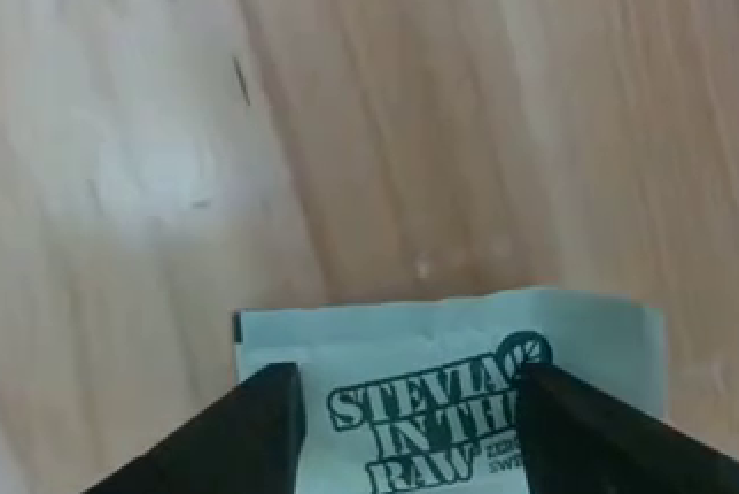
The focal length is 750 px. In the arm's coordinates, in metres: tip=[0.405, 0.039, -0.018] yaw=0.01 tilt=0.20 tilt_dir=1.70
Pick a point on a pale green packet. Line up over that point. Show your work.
Pale green packet: pixel (411, 456)
Going straight down, the gripper lands at: (412, 399)
Error right in the picture ≈ -0.001 m
Error up in the picture ≈ -0.005 m
Picture right, in the arm's axes = (cos(yaw), sin(yaw)) = (cos(0.01), sin(0.01)) = (1.000, 0.010)
Picture up, in the arm's axes = (-sin(yaw), cos(yaw)) = (-0.010, 1.000)
Move = error right * picture right + error up * picture up = -0.001 * (1.000, 0.010) + (-0.005) * (-0.010, 1.000) = (-0.001, -0.005) m
Goal = tip + move = (0.405, 0.039) + (-0.001, -0.005) = (0.404, 0.034) m
Length of the move = sqrt((-0.001)^2 + (-0.005)^2) = 0.005 m
Lined up already (within 0.02 m)? 0.005 < 0.02, so yes
